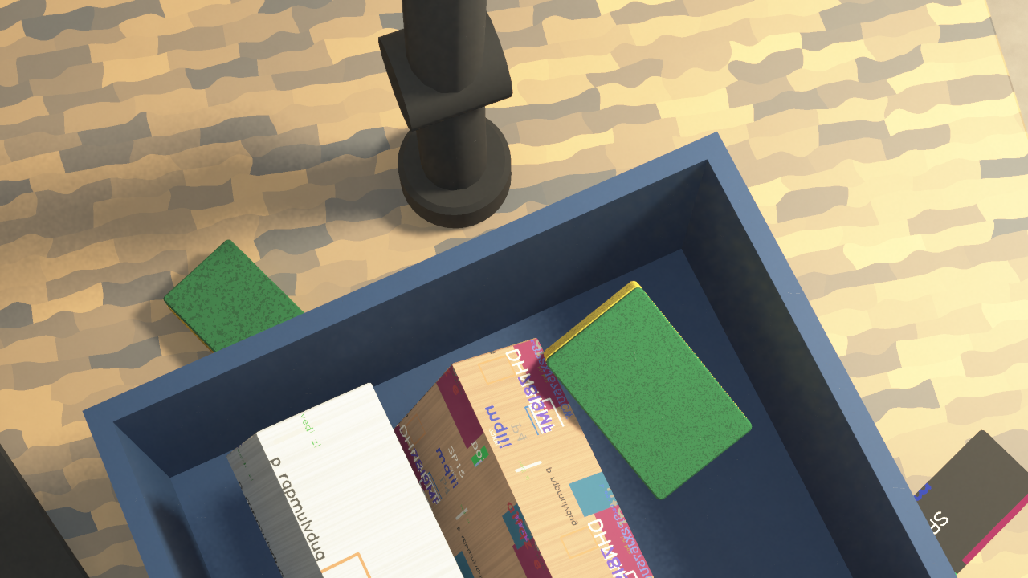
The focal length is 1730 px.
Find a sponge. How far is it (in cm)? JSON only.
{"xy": [646, 390], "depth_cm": 98.4}
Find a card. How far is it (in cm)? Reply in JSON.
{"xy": [972, 498], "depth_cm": 112.5}
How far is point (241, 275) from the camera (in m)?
1.145
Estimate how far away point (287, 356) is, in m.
1.000
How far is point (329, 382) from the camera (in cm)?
109.0
